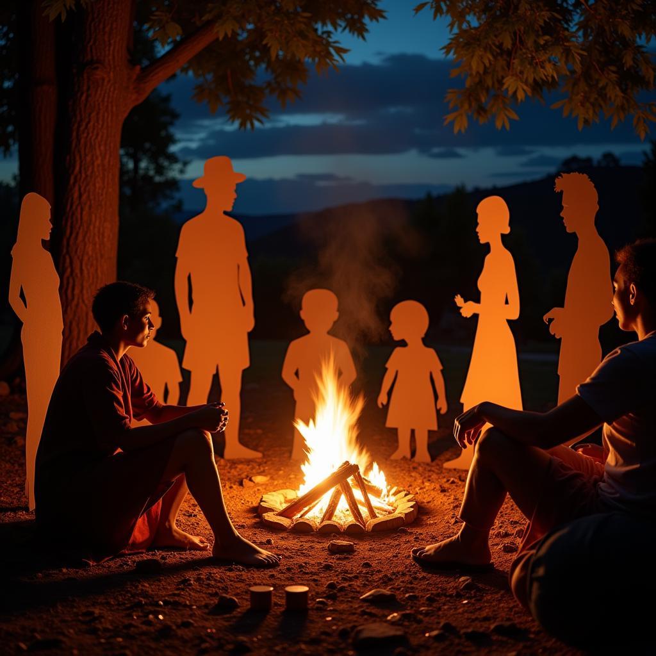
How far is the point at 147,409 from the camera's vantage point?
17.0 feet

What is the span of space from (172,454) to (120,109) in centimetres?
528

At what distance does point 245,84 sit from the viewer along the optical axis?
1116 centimetres

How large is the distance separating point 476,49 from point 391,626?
22.7 feet

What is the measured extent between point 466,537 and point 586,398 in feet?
4.42

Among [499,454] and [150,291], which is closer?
[499,454]

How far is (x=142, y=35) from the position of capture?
2017cm

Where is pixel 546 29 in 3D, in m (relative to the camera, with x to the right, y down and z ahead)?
(2.64, -3.61, 8.99)

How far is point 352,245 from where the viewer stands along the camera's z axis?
49.9 ft

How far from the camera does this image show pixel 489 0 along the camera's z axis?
8836 millimetres

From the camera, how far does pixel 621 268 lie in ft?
12.2

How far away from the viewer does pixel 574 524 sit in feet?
11.5

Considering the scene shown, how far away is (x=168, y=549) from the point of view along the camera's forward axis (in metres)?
4.97

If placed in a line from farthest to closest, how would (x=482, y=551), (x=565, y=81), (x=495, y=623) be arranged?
(x=565, y=81)
(x=482, y=551)
(x=495, y=623)

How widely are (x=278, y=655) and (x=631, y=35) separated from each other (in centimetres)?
778

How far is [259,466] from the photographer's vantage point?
25.7ft

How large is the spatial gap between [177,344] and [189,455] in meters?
18.0

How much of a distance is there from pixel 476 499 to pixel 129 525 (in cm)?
213

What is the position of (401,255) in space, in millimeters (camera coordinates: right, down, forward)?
(2633, -2588, 26422)

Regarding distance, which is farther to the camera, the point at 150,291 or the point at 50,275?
the point at 50,275

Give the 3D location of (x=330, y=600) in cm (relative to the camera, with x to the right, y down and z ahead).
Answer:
(1, 152, 413)

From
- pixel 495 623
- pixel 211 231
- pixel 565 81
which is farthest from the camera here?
pixel 565 81
